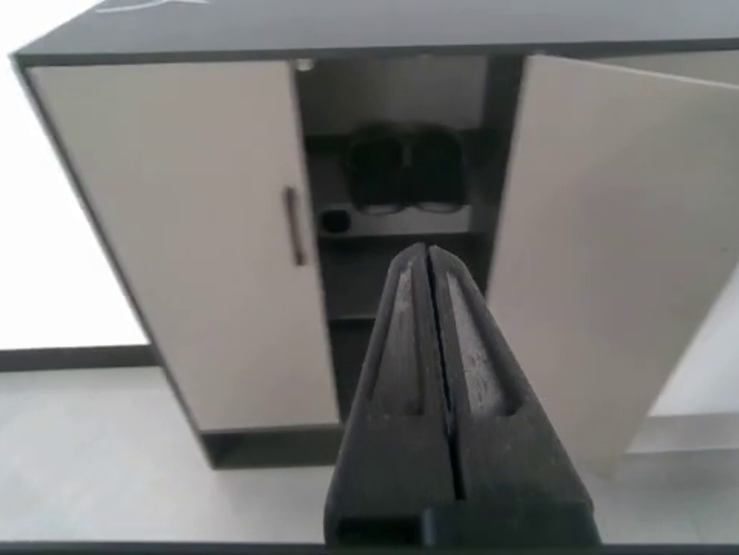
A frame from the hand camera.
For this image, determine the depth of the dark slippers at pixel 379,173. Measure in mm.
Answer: Approx. 710mm
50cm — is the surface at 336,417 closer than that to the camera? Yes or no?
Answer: No
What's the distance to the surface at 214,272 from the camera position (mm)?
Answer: Approx. 681mm
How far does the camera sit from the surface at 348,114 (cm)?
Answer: Approx. 87.0cm
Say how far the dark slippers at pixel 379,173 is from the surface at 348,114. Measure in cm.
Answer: Approx. 21.5cm
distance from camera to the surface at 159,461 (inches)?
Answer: Approx. 43.0in
